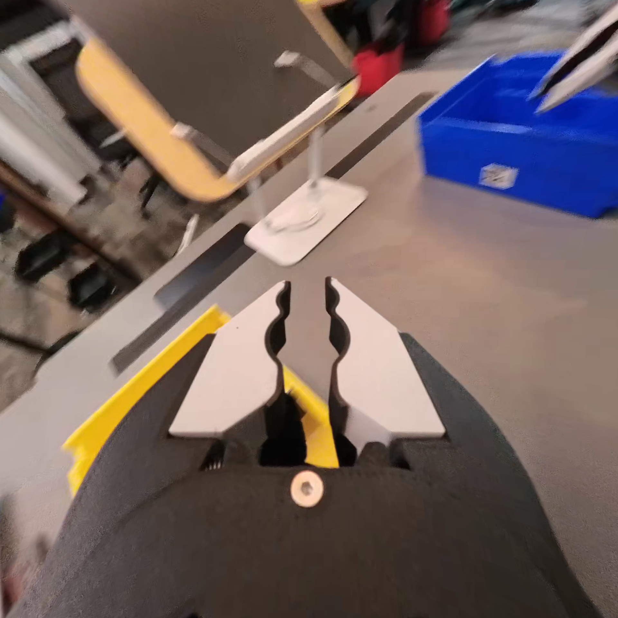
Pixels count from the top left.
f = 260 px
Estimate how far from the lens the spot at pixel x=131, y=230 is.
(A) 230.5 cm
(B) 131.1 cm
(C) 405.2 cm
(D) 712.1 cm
A
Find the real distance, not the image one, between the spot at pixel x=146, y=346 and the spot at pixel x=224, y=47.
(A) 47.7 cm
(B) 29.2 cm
A
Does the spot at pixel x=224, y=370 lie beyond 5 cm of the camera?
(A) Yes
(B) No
A
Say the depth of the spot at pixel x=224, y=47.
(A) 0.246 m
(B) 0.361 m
B
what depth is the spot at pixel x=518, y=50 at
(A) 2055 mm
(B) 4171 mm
A
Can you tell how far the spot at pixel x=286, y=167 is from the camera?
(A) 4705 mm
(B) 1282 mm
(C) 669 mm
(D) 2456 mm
C
